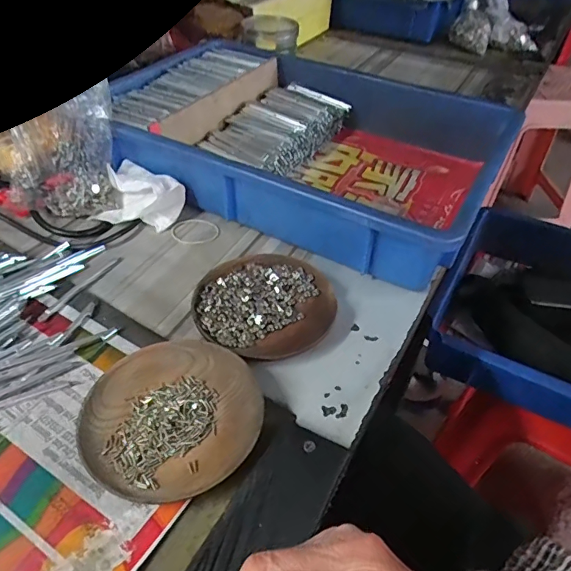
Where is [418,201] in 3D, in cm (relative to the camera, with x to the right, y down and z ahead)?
(14.9, -9.5, 52.9)

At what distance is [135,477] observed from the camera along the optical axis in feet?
0.930

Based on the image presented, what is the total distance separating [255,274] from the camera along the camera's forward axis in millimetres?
410

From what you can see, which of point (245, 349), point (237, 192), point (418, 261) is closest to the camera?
point (245, 349)

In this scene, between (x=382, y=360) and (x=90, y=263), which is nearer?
(x=382, y=360)

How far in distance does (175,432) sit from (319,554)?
0.144 meters

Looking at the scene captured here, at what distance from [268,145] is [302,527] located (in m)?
0.396

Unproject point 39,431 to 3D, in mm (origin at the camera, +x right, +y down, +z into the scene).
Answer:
(-164, 98, 315)

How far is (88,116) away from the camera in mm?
454

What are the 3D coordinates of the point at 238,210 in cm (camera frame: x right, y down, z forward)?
(-4.7, -7.5, 47.4)

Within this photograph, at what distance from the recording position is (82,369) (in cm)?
35.0

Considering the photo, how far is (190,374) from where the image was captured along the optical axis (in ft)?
1.122

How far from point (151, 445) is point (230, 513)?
0.216 feet

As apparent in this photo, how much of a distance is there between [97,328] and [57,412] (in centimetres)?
7.6

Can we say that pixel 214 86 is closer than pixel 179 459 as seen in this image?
No

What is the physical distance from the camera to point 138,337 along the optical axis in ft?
1.238

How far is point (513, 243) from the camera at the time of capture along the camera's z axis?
70.3 centimetres

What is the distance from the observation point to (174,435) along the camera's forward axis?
0.304m

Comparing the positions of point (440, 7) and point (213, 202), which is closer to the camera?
point (213, 202)

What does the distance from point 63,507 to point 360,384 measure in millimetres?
210

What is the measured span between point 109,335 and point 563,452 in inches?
20.99

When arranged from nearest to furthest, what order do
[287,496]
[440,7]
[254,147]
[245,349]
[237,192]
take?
[287,496] → [245,349] → [237,192] → [254,147] → [440,7]

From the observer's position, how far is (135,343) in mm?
371
